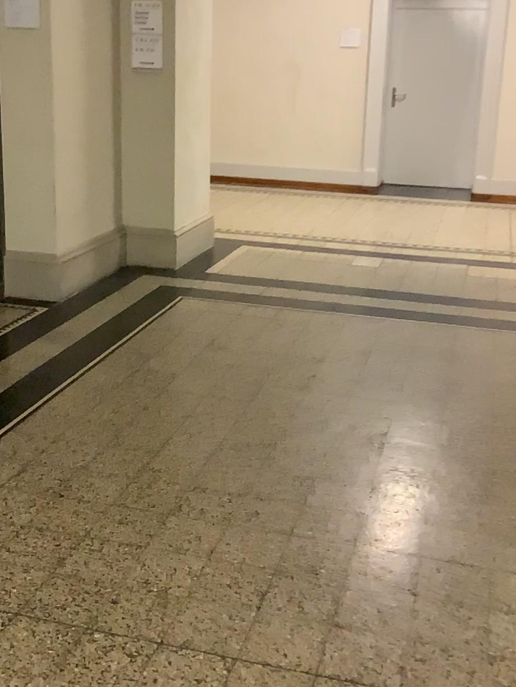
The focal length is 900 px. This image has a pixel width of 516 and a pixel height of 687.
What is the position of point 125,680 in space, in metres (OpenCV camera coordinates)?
(-0.31, 0.79, 2.22)

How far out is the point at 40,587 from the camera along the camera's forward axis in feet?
8.37

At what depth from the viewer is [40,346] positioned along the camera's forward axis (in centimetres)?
441

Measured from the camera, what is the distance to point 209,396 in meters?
3.90

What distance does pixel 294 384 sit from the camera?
4058 millimetres

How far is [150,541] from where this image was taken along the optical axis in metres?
2.80

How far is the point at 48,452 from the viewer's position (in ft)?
11.0

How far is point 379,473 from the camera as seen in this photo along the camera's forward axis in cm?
328

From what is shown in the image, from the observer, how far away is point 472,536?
2.88m

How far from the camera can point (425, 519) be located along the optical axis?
2976 mm

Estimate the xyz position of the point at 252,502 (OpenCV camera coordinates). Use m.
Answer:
(-0.02, 0.53, 3.05)

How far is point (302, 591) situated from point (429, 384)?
173 cm

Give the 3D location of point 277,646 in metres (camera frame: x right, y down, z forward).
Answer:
(0.05, 0.76, 2.36)
